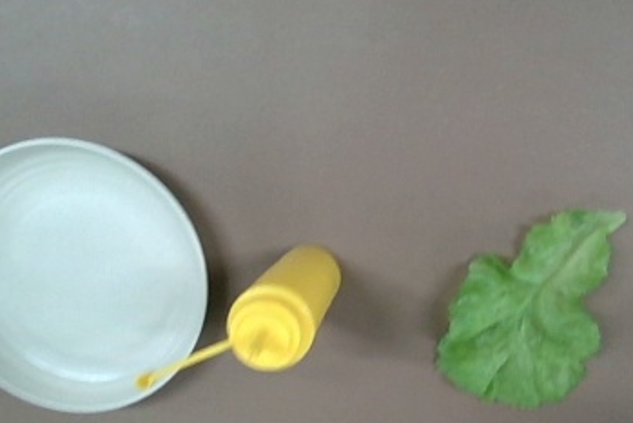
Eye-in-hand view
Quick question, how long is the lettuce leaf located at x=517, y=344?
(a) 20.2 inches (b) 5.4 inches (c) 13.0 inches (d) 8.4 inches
(b) 5.4 inches
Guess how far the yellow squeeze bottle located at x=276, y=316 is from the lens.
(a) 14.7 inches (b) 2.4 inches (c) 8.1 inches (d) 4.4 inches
(a) 14.7 inches
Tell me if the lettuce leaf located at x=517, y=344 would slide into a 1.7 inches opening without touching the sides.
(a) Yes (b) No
(b) No
